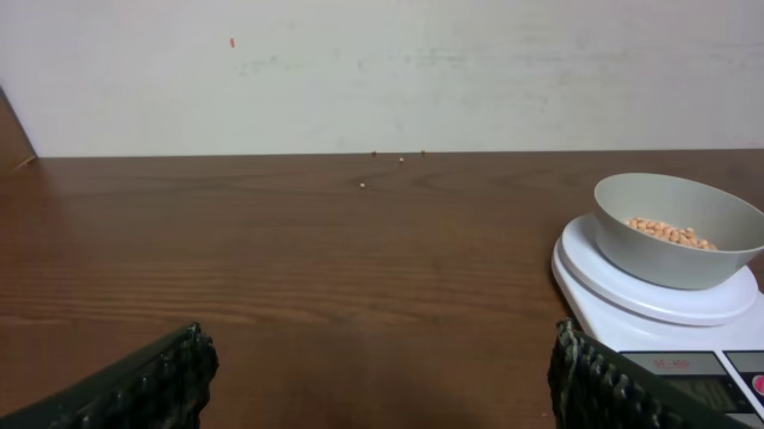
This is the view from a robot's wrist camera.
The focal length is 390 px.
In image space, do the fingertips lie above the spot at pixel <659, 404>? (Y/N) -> Y
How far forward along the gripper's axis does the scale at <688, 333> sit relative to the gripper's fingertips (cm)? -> 13.5
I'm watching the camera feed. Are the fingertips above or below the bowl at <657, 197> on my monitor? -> below
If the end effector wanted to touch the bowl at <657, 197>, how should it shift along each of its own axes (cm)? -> right 24.7; down 6.6; forward 24.9
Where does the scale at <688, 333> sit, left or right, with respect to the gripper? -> right
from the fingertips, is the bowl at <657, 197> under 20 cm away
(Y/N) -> N
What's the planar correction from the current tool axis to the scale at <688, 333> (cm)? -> right 21.4; down 12.1
